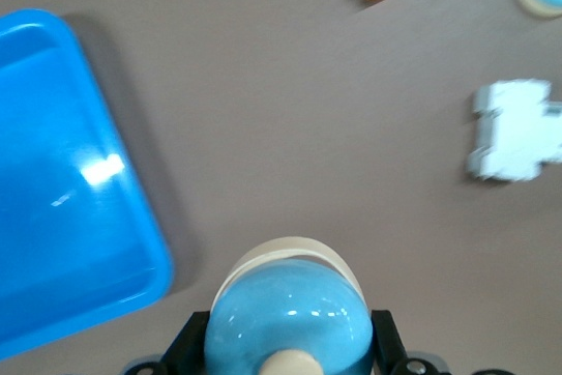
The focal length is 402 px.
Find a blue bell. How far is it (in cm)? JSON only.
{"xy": [290, 352], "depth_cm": 11.4}
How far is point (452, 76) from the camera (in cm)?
34.6
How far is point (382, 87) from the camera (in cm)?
34.8
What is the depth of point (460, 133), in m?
0.352
